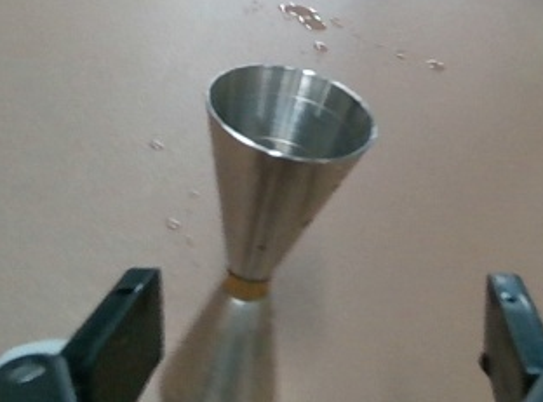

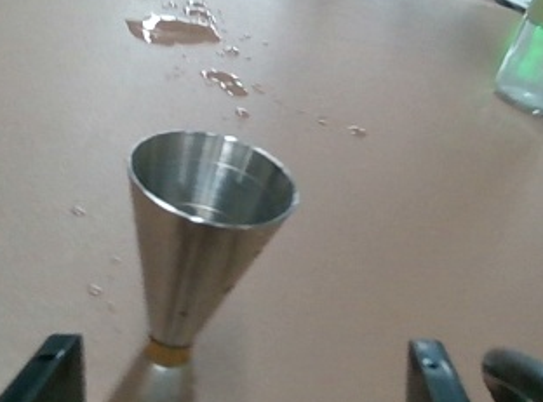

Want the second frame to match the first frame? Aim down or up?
Down.

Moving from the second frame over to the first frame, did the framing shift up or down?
Down.

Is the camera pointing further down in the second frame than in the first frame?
No.

